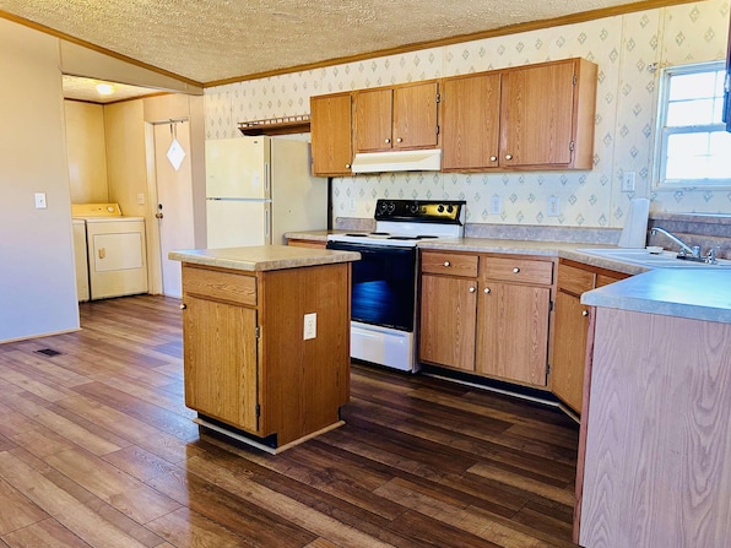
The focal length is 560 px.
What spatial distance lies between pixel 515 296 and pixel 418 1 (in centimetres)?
193

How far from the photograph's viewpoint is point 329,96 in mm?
4382

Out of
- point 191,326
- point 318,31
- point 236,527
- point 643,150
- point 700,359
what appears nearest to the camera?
point 700,359

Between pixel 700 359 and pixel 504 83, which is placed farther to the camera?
pixel 504 83

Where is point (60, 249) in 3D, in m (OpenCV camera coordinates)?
(-2.59, -0.21, 4.72)

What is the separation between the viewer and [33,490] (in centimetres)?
222

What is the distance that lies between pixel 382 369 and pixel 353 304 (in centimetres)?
49

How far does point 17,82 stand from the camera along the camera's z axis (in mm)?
4356

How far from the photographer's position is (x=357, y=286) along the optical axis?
12.7 feet

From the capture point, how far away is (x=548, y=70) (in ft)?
10.8

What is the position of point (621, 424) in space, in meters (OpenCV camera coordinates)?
(0.70, 0.41, 1.52)

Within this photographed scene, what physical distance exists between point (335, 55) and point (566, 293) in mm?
2863

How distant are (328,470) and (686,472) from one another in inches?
56.5

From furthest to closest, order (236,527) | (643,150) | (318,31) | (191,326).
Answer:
(318,31), (643,150), (191,326), (236,527)

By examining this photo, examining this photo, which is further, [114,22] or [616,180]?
[114,22]

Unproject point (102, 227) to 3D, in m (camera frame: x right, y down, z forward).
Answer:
(-2.93, -0.52, 6.19)

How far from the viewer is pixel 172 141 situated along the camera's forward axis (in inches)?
247

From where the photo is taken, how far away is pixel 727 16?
2.99 meters

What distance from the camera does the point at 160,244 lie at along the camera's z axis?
257 inches

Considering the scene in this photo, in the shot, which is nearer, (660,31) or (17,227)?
(660,31)

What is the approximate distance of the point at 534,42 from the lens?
145 inches

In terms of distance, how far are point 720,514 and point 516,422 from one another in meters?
1.58

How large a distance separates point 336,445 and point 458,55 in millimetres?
2879
